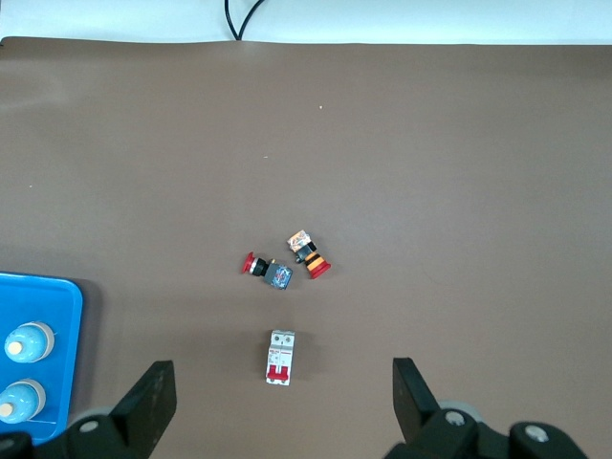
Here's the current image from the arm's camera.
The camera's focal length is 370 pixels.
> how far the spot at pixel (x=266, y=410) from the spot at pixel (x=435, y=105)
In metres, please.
0.589
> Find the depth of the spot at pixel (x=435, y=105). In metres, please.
0.635
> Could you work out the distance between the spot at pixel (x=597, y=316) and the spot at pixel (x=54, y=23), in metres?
1.059
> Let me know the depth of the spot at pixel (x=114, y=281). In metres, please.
0.620
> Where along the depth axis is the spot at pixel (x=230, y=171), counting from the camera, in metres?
0.630
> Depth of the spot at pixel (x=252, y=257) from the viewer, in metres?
0.596
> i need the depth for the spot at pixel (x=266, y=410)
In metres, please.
0.608
